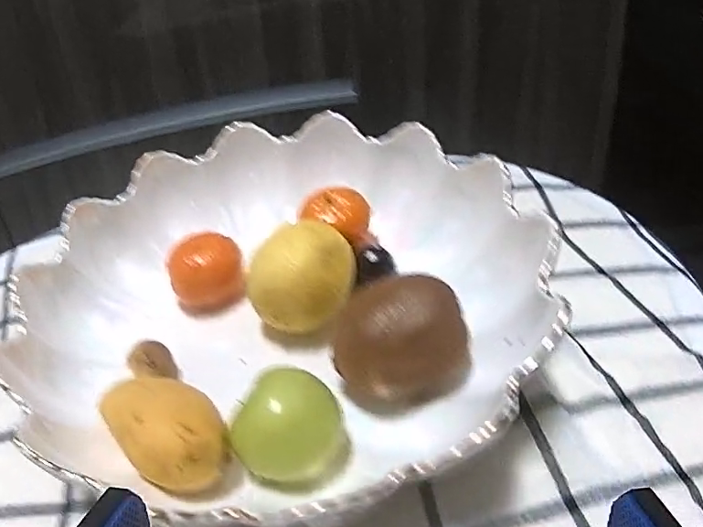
### From the camera's viewpoint, does the white scalloped bowl near (449, 220) sit closer or farther than the green apple?
Farther.

### State whether the white scalloped bowl near (449, 220) lies to the right or left of the lemon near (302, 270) as seen in the image.
Right.

### Which way along the image's horizontal axis does the white scalloped bowl near (449, 220) need to go to meet the green apple? Reply with left or right.
Left.

### Compared with the lemon, is the green apple down or up in the picture?
Down.

### in the picture, is the green apple down or up relative to the white scalloped bowl near (449, 220)?
Down.

### Is the green apple narrow enough to fit between fingers that open to 10cm?
Yes.

